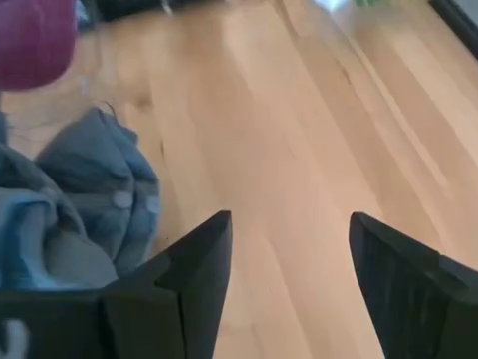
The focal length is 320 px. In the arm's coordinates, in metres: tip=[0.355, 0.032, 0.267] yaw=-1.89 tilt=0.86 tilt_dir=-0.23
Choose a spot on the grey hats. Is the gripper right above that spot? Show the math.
Grey hats: at (45, 219)
Where the gripper would land: (299, 318)
Error right in the image ≈ -0.169 m
Error up in the image ≈ 0.044 m
Image right, in the arm's axes = (cos(yaw), sin(yaw)) = (cos(-1.89), sin(-1.89)) = (-0.314, -0.949)
Image up, in the arm's axes = (-sin(yaw), cos(yaw)) = (0.949, -0.314)
Move = error right × image right + error up × image up = -0.169 × (-0.314, -0.949) + 0.044 × (0.949, -0.314) = (0.095, 0.147) m
New position = tip + move = (0.355, 0.032) + (0.095, 0.147) = (0.450, 0.179) m
Distance to move = √(0.095² + 0.147²) = 0.175 m
Lined up (within 0.02 m)? 0.175 ≥ 0.02, so no
